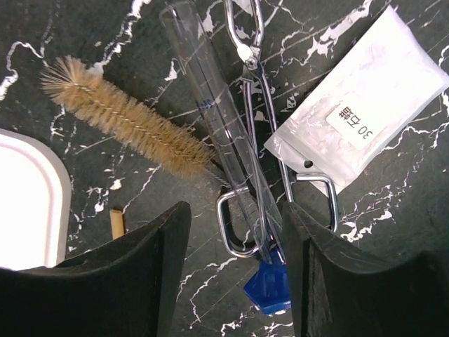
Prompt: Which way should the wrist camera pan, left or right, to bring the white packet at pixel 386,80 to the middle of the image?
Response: Right

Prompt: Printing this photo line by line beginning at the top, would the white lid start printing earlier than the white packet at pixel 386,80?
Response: No

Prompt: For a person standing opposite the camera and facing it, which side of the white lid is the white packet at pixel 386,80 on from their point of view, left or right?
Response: Left

